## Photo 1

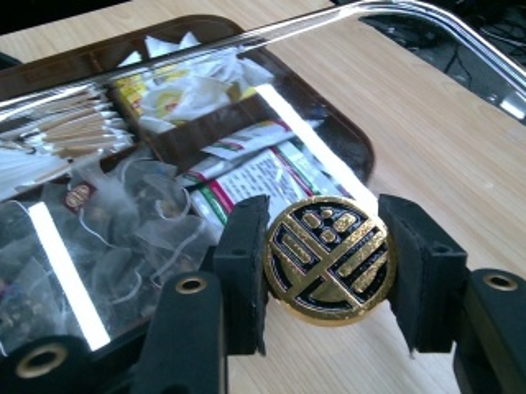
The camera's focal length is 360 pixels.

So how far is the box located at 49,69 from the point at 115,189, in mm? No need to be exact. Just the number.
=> 159
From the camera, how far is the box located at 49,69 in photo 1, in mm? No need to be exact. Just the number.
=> 313
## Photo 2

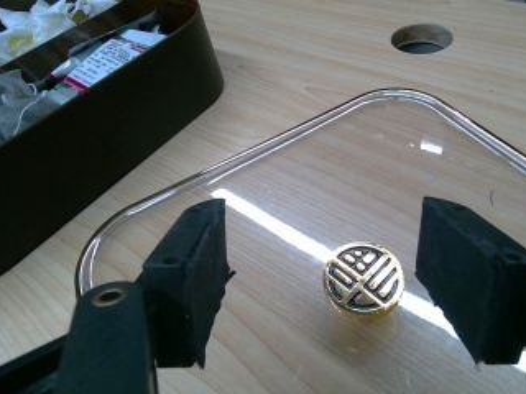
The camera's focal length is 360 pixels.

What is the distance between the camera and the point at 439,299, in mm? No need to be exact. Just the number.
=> 89
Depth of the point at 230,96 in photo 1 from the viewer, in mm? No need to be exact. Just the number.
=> 293
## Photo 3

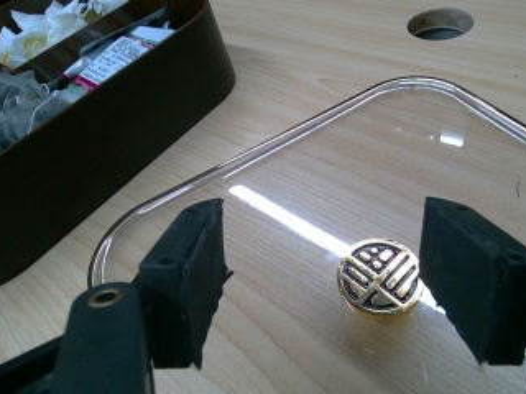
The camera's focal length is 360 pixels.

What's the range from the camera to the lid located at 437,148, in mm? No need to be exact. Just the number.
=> 203
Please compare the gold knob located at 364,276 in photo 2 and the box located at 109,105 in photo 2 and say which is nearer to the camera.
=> gold knob
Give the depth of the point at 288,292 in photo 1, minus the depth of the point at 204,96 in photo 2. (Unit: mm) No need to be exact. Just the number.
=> -198
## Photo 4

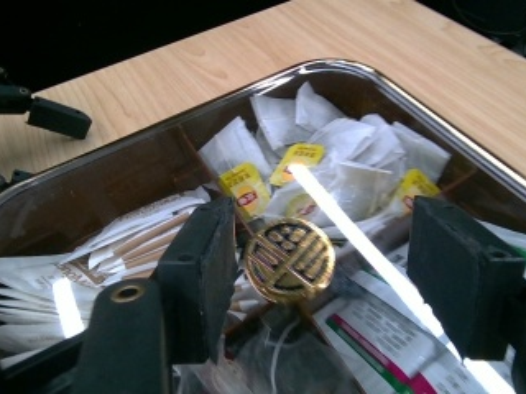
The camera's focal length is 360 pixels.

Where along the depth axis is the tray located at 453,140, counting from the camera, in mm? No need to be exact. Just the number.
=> 189
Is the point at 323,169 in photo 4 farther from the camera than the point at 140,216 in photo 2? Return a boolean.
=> false
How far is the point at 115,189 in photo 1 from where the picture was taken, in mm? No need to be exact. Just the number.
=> 229
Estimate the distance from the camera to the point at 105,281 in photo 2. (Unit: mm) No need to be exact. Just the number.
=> 207
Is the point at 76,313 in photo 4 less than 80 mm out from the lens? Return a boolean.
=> false
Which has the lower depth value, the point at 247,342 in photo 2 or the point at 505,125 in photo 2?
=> point at 247,342 in photo 2
